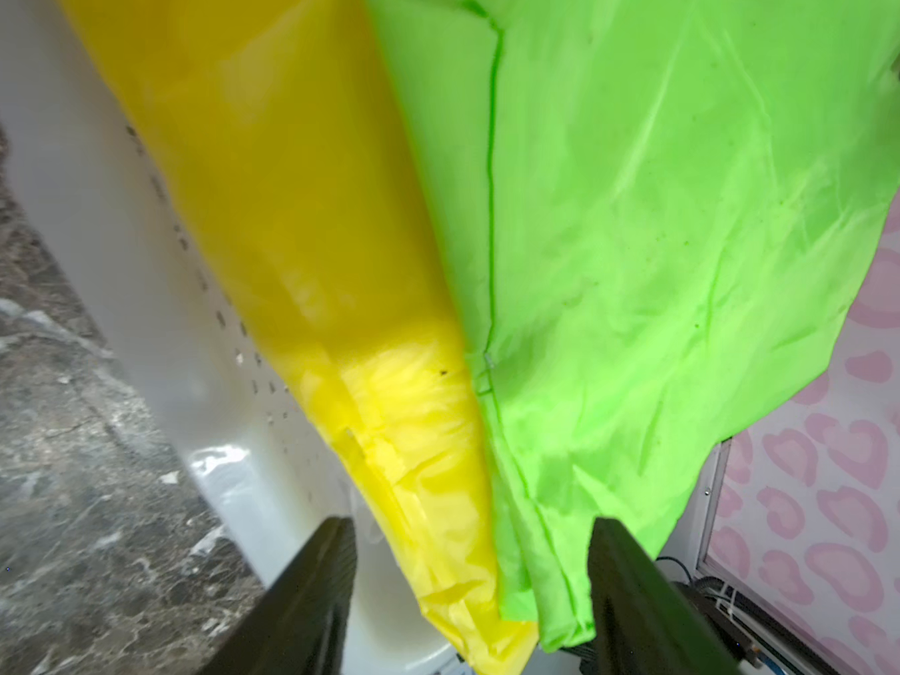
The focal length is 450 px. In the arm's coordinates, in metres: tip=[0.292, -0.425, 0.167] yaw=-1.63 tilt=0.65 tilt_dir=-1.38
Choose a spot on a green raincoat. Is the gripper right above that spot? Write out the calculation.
Green raincoat: pixel (677, 201)
Going straight down, the gripper lands at: (406, 461)
Error right in the picture ≈ 0.067 m
Error up in the picture ≈ 0.061 m
Picture right, in the arm's axes = (cos(yaw), sin(yaw)) = (cos(-1.63), sin(-1.63)) = (-0.059, -0.998)
Picture up, in the arm's axes = (-sin(yaw), cos(yaw)) = (0.998, -0.059)
Move = error right · picture right + error up · picture up = 0.067 · (-0.059, -0.998) + 0.061 · (0.998, -0.059) = (0.057, -0.070) m
Goal = tip + move = (0.292, -0.425) + (0.057, -0.070) = (0.349, -0.495) m
Length of the move = √(0.057² + (-0.070)²) = 0.090 m
Lined up (within 0.02 m)? 0.090 ≥ 0.02, so no
